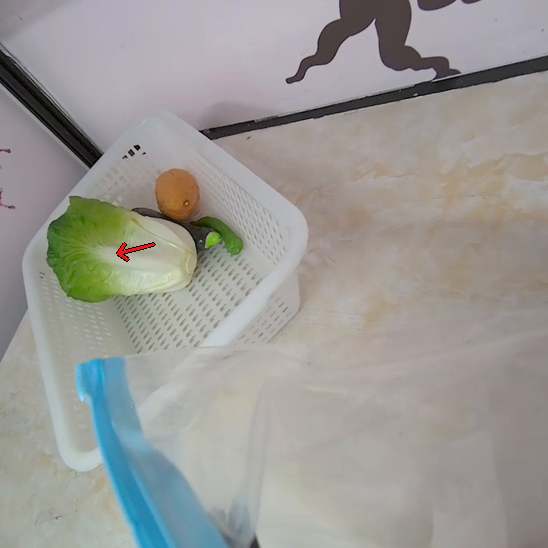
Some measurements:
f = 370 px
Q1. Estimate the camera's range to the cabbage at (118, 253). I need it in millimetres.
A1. 412 mm

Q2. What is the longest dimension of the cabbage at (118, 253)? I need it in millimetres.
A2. 180 mm

